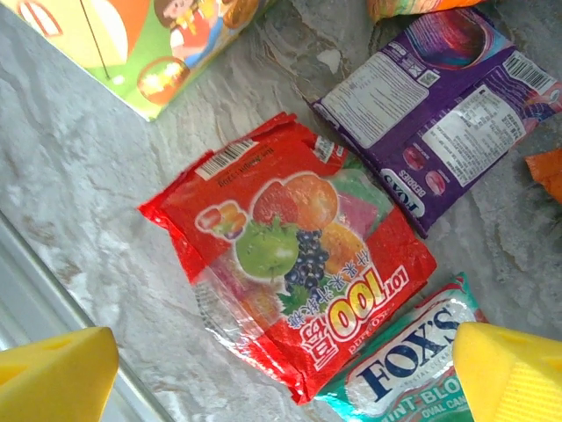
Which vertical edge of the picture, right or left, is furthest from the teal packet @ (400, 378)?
left
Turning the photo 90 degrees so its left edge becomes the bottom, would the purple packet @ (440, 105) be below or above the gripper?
above
